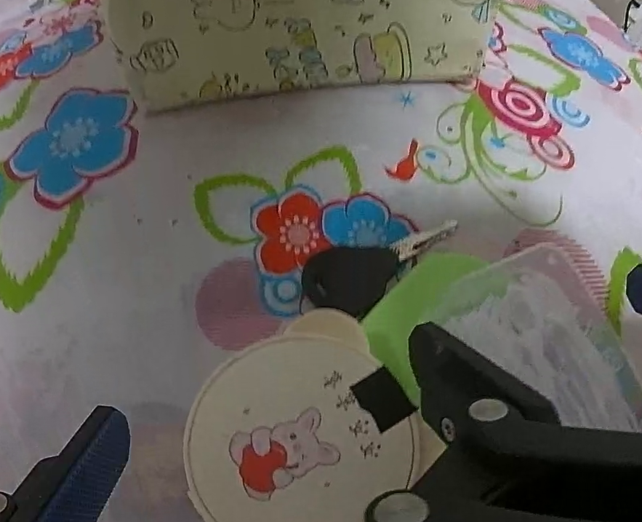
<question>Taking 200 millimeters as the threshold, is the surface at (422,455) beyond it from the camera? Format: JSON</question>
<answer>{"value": false}</answer>
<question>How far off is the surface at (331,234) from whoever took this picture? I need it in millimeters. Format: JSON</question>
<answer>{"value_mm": 186}</answer>
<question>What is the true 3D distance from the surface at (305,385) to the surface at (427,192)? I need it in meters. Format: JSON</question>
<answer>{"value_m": 0.11}</answer>
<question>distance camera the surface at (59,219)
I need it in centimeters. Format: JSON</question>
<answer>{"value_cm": 19}</answer>
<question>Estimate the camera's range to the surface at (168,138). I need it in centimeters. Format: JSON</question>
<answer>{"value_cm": 21}</answer>
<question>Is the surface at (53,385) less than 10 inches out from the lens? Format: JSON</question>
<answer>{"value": true}</answer>
